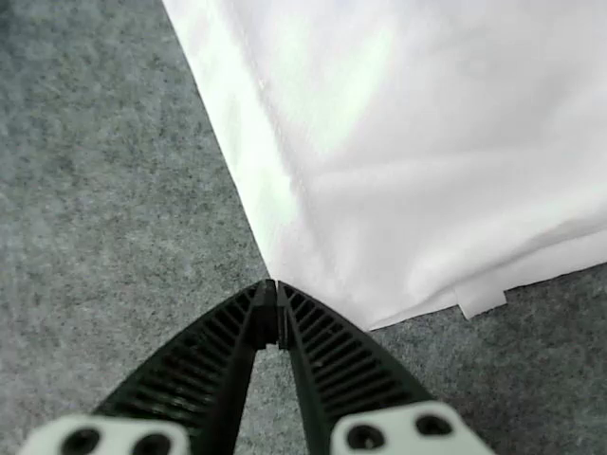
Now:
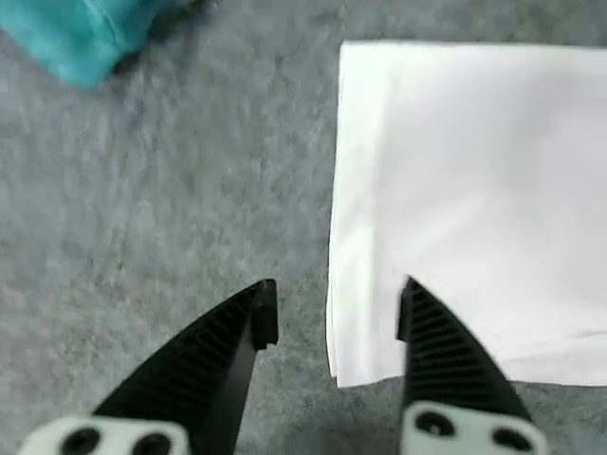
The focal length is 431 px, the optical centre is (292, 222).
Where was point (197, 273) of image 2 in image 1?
[124, 277]
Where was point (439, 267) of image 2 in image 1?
[411, 156]
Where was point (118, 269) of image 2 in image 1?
[36, 305]
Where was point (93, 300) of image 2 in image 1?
[26, 354]
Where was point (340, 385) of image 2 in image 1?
hidden
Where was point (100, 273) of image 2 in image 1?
[20, 317]
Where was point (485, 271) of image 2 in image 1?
[473, 138]
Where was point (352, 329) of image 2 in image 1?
[341, 284]
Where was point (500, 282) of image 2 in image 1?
[502, 146]
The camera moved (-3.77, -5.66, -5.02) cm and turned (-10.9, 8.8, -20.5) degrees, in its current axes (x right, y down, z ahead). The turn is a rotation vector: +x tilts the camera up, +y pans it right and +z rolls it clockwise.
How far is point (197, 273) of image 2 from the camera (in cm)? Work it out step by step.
In image 1: (124, 277)
Lens distortion: small
Without the rotation = (124, 277) rotated by (10.9, -8.8, 20.5) degrees = (47, 117)
Disparity in y = 117 - 273 = -156 px
Pixels from centre = 117 - 222 = -105 px
Depth = (focal length * move down - pixels from centre * move ahead) / disparity = (431 * (-5.66) - (-105) * (-5.02)) / (-156) = (-2439.46 - 527.1) / (-156) = -2966.56 / (-156) = 19.0 cm
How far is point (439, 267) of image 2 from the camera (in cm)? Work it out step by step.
In image 1: (411, 156)
Lens distortion: small
Without the rotation = (411, 156) rotated by (10.9, -8.8, 20.5) degrees = (377, 109)
Disparity in y = 109 - 267 = -158 px
Pixels from centre = 109 - 222 = -113 px
Depth = (focal length * move down - pixels from centre * move ahead) / disparity = (431 * (-5.66) - (-113) * (-5.02)) / (-158) = (-2439.46 - 567.26) / (-158) = -3006.72 / (-158) = 19.0 cm
